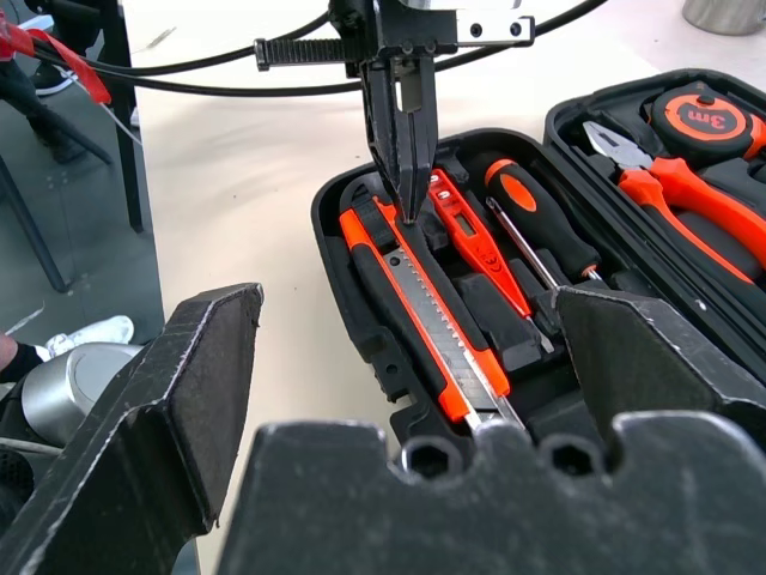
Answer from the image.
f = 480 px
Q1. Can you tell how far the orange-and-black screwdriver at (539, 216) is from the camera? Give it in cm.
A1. About 25.1 cm

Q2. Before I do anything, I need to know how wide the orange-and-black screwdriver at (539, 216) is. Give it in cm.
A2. About 2.4 cm

